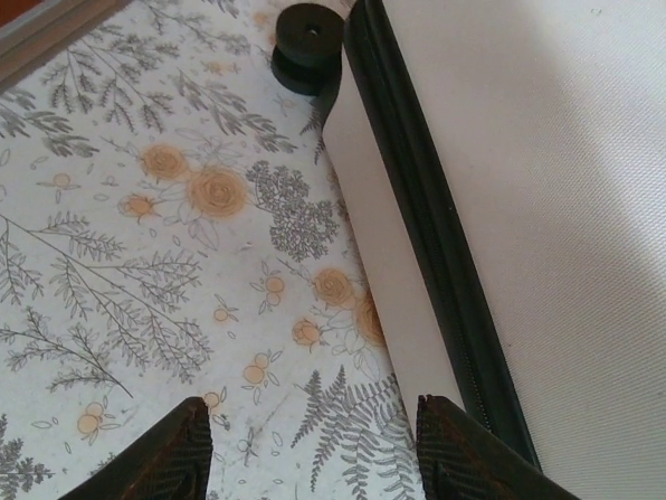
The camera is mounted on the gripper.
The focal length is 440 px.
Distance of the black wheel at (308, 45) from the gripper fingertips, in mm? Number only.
307
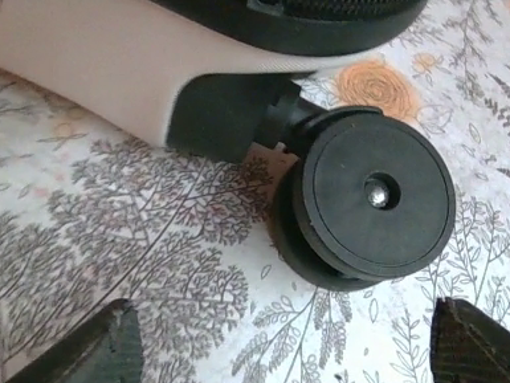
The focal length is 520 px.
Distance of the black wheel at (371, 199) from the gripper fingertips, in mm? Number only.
86
